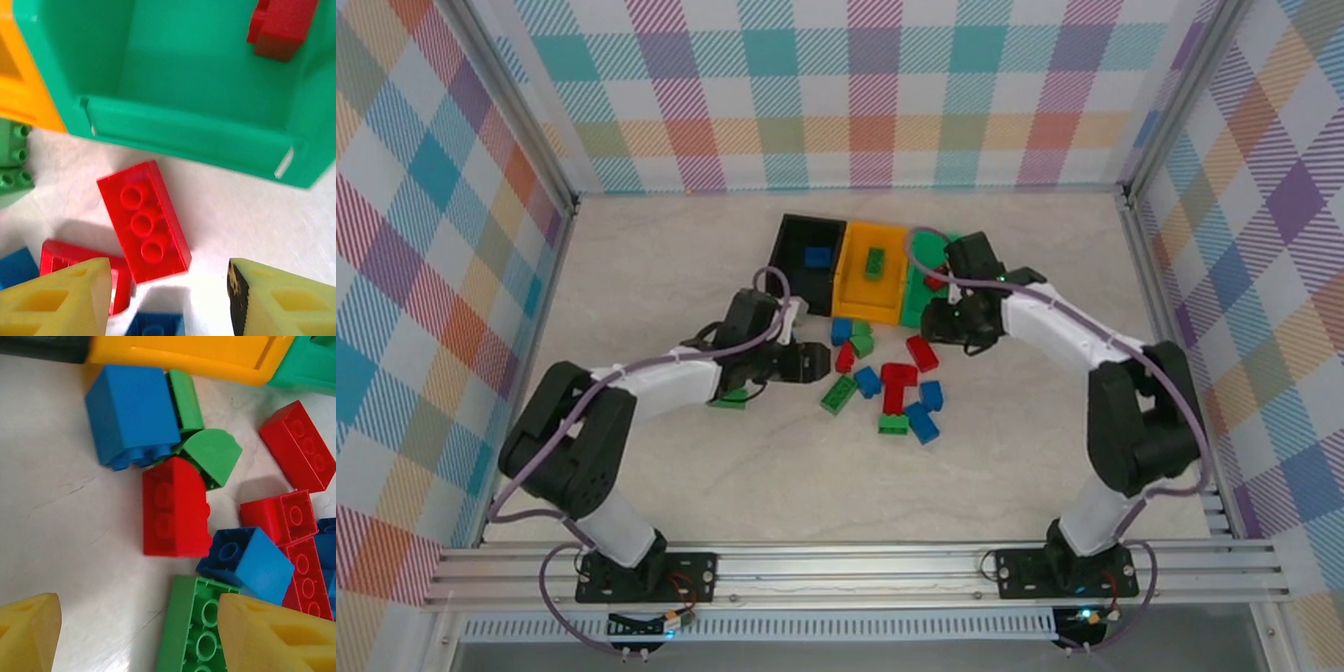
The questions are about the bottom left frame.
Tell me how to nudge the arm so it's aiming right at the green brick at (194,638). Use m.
right by 0.027 / down by 0.046

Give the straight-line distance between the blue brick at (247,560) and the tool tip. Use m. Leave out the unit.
0.076

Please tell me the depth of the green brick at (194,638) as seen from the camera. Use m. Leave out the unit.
0.135

